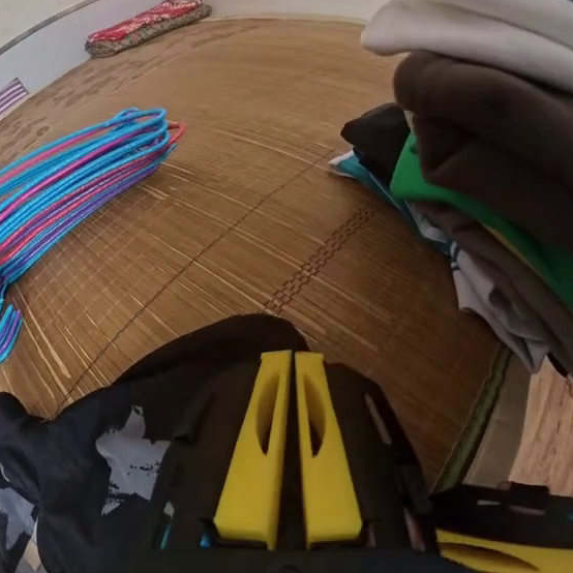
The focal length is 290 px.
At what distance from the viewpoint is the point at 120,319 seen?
26.3 cm

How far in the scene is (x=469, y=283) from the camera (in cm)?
24.6

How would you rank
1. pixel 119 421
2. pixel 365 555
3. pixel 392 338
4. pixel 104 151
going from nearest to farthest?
1. pixel 365 555
2. pixel 119 421
3. pixel 392 338
4. pixel 104 151

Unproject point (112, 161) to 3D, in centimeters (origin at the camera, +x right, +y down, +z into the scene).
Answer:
(-19.4, -14.9, 28.9)

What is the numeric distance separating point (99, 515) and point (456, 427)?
29.3 centimetres

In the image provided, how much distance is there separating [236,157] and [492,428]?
0.437 metres

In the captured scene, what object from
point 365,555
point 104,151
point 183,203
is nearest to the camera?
point 365,555

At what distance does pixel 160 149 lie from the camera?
31.4 cm

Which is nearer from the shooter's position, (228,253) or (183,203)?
(228,253)

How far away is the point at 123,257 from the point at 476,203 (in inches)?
13.32

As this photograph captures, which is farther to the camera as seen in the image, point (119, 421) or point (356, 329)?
point (356, 329)

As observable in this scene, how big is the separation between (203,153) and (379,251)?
29.7 cm

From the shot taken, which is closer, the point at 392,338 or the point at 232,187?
the point at 392,338

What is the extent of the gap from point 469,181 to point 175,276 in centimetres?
26.0

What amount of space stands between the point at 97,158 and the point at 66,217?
0.304ft

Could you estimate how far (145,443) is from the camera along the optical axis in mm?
179

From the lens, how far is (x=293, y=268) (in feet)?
0.925

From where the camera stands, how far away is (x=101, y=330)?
10.12 inches

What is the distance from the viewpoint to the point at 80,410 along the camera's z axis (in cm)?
18.7

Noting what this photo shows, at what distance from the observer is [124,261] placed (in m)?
0.305

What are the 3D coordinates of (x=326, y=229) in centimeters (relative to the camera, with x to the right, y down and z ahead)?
(4.2, -6.2, 31.0)

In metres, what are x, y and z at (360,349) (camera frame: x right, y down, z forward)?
(0.062, 0.050, 0.232)

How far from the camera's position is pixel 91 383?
226 millimetres
